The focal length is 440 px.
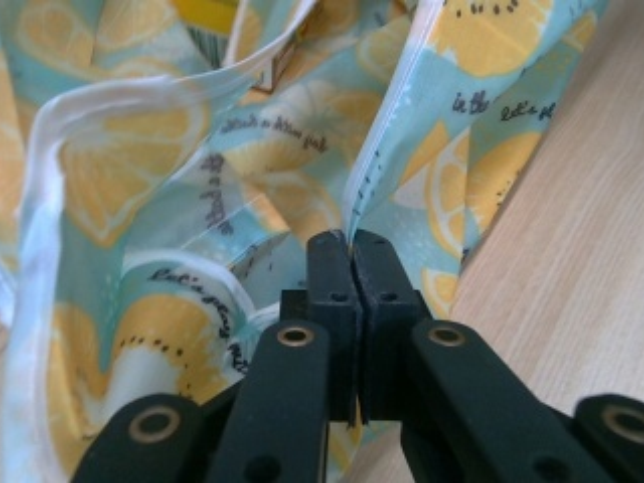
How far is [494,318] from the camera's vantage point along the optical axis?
144mm

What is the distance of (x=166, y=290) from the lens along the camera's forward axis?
110mm

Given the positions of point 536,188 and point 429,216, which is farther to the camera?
point 536,188

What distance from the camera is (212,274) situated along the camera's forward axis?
0.114m

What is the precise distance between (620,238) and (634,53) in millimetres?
112

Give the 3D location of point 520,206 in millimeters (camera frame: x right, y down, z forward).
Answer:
(74, -13, 167)

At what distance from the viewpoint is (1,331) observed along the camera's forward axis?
0.123m

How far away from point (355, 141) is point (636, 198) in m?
0.113

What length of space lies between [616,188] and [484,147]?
0.196ft

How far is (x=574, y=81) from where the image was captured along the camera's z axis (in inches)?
8.01

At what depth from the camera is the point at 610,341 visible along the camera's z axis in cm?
14.6

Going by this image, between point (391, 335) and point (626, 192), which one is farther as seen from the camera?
point (626, 192)

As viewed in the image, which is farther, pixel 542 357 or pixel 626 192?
pixel 626 192

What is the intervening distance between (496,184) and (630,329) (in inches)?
2.54

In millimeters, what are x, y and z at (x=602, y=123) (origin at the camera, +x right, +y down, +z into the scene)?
(120, -51, 192)

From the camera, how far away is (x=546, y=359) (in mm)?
140

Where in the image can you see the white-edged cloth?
[178, 202]

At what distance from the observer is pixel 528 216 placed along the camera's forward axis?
0.165m
